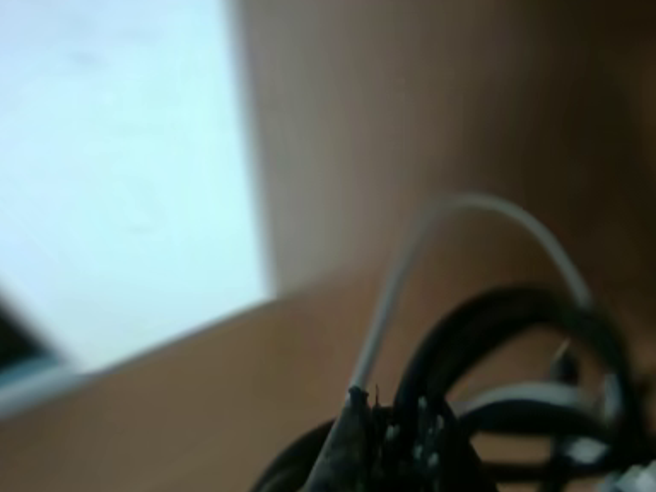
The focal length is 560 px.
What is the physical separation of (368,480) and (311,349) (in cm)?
79.9

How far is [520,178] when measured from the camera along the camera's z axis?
223mm

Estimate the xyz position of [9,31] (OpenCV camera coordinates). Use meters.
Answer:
(-0.273, -0.186, 0.502)

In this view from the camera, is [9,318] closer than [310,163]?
No

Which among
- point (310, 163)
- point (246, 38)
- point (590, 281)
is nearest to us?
point (590, 281)

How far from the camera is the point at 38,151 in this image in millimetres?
615

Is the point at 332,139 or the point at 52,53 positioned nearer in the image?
the point at 332,139

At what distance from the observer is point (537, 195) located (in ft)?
0.713

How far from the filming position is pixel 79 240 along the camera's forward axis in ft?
2.475

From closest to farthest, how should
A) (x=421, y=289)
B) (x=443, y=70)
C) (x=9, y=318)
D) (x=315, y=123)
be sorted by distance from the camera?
(x=443, y=70) < (x=421, y=289) < (x=315, y=123) < (x=9, y=318)

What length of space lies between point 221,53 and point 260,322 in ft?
1.925

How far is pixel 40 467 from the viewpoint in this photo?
36.80 inches

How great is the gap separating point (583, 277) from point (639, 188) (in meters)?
0.051

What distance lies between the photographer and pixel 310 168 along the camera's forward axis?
509 millimetres

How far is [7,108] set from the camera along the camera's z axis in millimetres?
563

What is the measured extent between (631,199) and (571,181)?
2.6 cm

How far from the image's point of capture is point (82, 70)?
1.834ft

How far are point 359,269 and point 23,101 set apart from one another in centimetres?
36.8

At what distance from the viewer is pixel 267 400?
994 millimetres

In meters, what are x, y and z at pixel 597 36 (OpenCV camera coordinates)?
(0.083, -0.064, 0.162)

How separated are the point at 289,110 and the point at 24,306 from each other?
54.1cm

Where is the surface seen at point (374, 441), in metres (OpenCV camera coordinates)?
(0.007, 0.028, 0.081)
